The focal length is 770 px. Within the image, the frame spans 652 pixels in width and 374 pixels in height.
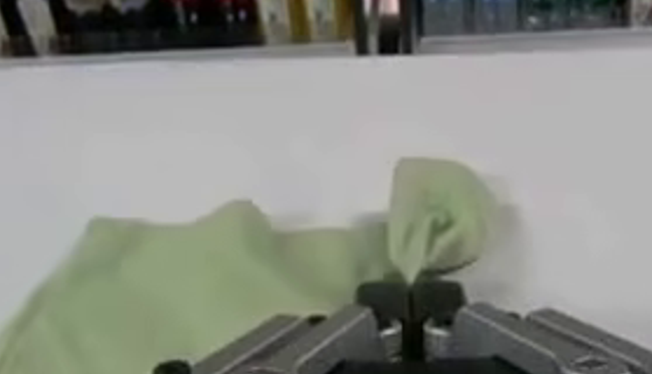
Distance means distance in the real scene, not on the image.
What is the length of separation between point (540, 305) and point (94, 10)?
112.8cm

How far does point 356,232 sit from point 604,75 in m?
0.111

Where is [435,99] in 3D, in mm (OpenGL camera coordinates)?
(39, 31, -268)

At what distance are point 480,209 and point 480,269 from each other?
0.020m

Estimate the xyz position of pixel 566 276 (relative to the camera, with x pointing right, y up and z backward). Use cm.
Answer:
(6.2, -2.3, -19.2)

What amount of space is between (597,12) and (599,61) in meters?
0.904

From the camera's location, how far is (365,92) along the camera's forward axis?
0.909ft

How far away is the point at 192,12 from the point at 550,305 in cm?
107.9

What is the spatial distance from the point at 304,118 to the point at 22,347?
0.375ft

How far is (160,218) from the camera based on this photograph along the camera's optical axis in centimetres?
23.2

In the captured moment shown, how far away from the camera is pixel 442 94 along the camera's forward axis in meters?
0.270

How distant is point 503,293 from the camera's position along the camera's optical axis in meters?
0.203

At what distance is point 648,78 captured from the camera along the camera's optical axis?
0.265 metres

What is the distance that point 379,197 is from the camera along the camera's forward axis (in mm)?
230

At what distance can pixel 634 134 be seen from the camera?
0.238m

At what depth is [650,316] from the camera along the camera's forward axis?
177mm

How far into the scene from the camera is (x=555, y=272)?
0.636ft

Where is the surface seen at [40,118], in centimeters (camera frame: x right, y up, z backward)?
(-10.0, 2.5, -28.7)
